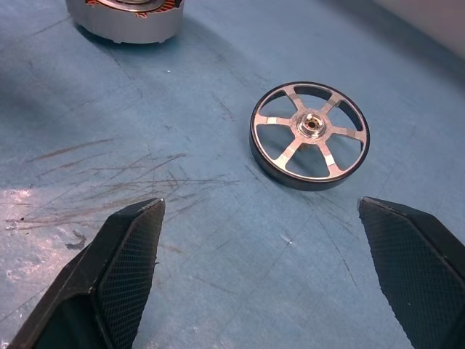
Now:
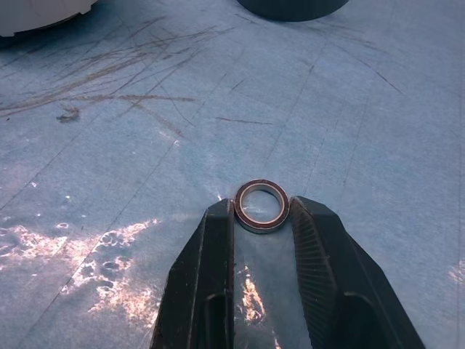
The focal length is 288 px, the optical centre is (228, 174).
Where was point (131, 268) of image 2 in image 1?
out of view
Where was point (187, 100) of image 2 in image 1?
[175, 251]
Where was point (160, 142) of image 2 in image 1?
hidden
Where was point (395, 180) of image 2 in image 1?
out of view
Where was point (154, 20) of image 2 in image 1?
[176, 156]
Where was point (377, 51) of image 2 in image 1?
[351, 236]
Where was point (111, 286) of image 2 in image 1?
out of view
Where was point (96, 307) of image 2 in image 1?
out of view
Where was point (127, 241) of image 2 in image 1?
out of view
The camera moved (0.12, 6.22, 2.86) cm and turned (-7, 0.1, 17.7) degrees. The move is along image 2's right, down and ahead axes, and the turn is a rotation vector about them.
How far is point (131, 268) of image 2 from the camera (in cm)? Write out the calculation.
Match in image 1: out of view, so can't triangulate
Depth by eye ≈ 9.0 cm
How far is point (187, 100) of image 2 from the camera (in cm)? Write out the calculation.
Match in image 1: (175, 251)
Lens distortion: small
Without the rotation = (175, 251) rotated by (7, -0.1, -17.7) degrees = (196, 227)
Parallax in y = 227 − 100 = 127 px
Pixels from centre = 227 − 174 = 53 px
Depth = (focal length × move down − pixels from centre × move ahead) ÷ parallax = (288 × 6.22 − 53 × 2.86) ÷ 127 = (1791.36 − 151.58) ÷ 127 = 1639.78 ÷ 127 = 12.9 cm
